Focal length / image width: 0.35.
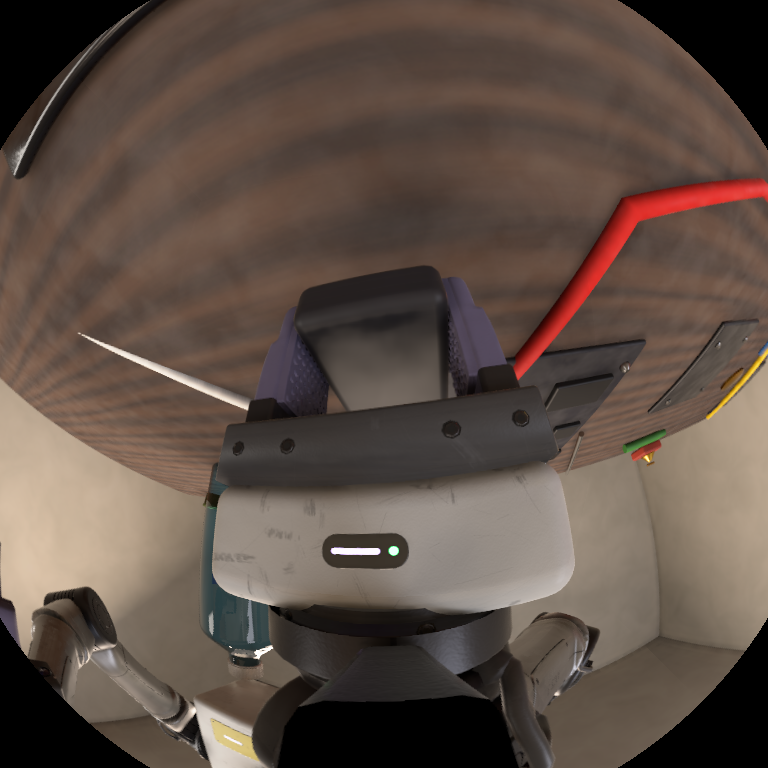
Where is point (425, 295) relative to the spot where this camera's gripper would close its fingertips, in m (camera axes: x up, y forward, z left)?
(0.000, -0.038, -0.017)

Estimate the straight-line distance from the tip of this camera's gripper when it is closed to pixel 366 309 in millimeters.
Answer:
36

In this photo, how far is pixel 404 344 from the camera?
0.106 m

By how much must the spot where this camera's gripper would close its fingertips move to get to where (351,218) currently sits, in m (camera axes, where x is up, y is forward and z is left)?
(0.062, 0.004, 0.016)

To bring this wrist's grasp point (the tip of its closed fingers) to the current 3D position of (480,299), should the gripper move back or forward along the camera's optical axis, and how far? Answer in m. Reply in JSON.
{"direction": "forward", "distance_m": 0.055}

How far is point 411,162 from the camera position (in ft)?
0.344

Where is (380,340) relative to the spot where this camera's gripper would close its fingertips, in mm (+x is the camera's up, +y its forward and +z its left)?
(-14, -24, -1)

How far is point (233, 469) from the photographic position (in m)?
0.068

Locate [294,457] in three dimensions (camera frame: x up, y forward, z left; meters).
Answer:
(-0.019, 0.067, 0.023)

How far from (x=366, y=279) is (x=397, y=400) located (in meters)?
0.066

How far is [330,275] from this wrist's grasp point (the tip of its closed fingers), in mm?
62

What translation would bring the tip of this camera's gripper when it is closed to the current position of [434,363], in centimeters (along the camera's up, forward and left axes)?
(-2.2, -1.1, -2.4)

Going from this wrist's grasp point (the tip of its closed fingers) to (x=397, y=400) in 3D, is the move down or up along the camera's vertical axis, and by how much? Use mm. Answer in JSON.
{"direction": "down", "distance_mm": 39}

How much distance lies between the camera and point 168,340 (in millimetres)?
196

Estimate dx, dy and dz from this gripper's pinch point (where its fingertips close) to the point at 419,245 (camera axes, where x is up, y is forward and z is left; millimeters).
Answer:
(53, 20, -24)

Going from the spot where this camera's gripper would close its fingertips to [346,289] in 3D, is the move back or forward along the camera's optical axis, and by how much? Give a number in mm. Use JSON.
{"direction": "back", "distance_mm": 30}

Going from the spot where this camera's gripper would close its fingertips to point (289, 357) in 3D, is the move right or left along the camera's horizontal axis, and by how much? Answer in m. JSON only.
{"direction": "left", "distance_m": 0.034}

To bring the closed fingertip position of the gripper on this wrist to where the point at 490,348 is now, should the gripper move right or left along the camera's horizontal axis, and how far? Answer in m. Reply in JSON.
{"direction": "right", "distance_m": 0.036}

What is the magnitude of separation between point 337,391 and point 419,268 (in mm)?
70

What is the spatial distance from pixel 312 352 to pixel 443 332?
53mm
